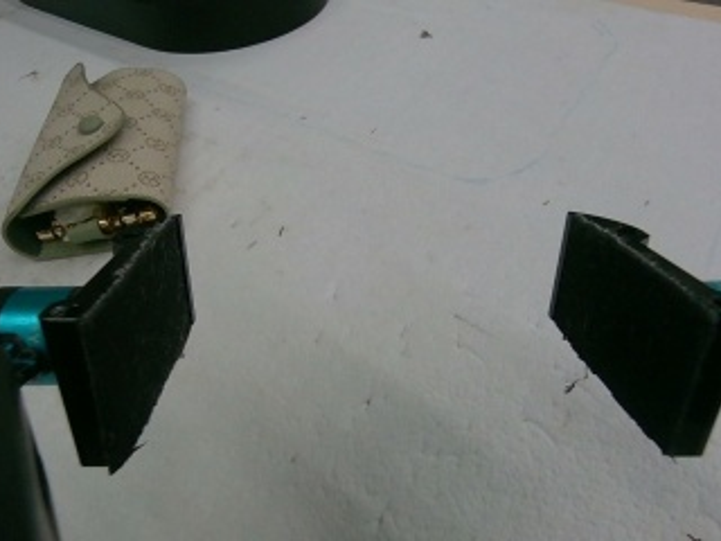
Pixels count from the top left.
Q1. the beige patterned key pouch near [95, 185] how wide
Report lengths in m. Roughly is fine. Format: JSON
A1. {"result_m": 0.06}

